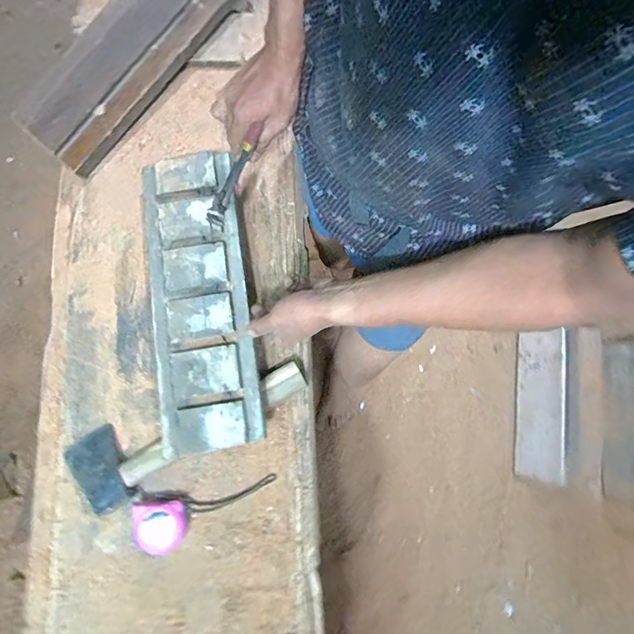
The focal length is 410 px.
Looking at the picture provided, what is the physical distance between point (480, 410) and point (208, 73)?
116.6 cm

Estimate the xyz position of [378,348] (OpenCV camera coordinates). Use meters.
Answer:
(0.101, 0.051, 0.670)

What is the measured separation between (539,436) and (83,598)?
1187 mm

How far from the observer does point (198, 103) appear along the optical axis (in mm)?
704

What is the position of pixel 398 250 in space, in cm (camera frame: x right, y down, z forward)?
(9.8, -8.0, 49.6)

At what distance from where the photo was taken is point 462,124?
0.263 meters

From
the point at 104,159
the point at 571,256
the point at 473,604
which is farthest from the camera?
the point at 473,604

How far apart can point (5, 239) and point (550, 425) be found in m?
2.019

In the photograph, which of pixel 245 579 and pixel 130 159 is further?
pixel 130 159

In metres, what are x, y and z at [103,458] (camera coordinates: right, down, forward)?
(-0.306, 0.202, 0.589)

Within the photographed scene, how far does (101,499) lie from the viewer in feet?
1.837

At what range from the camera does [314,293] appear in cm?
48.2

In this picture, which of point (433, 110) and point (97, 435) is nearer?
point (433, 110)

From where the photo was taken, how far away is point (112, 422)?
2.000 ft

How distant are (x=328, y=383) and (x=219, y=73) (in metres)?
0.878

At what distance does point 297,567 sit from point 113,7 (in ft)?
2.930

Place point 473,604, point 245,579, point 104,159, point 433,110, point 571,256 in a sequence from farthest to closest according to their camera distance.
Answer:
point 473,604 > point 104,159 > point 245,579 > point 571,256 > point 433,110

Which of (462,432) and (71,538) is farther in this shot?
(462,432)

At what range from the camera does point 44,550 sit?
22.77 inches

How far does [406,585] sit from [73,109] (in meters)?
1.396

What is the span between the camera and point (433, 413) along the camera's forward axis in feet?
4.246

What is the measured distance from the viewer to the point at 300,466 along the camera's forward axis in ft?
1.998

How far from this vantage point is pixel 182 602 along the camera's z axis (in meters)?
0.570
